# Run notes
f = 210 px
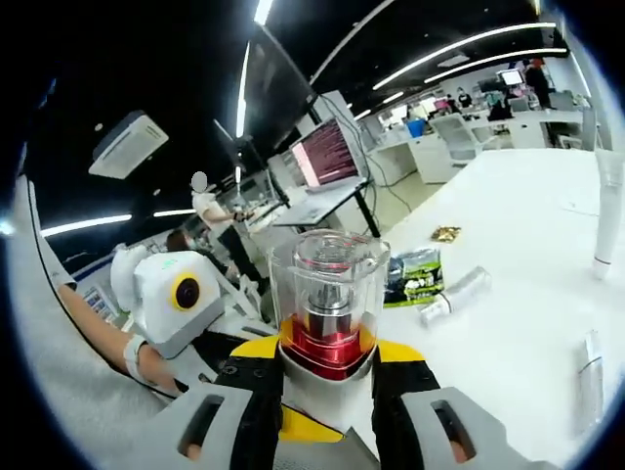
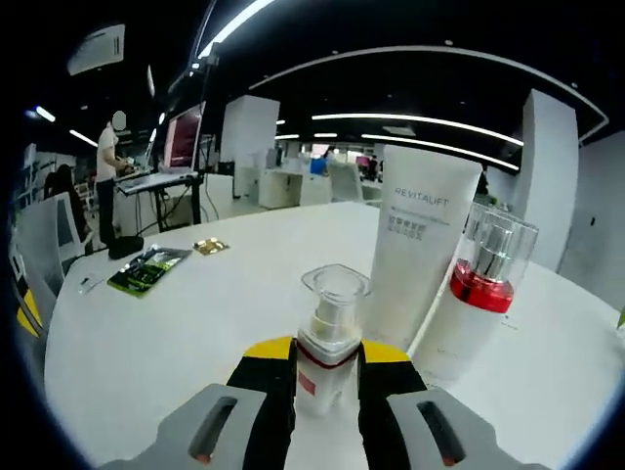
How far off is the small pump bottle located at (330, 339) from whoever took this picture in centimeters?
8.9
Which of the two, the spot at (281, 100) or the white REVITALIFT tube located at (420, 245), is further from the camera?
spot at (281, 100)
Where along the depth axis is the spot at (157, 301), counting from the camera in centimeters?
20.2
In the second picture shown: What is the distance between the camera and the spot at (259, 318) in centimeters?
22.0
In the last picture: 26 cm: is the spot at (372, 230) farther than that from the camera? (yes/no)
Yes.
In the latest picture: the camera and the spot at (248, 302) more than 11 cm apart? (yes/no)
Yes.
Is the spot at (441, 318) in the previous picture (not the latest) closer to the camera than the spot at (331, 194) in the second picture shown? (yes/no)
Yes.
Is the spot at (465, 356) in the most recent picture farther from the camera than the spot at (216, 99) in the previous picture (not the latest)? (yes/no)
No.
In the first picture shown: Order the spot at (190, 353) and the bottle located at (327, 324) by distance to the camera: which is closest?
bottle located at (327, 324)
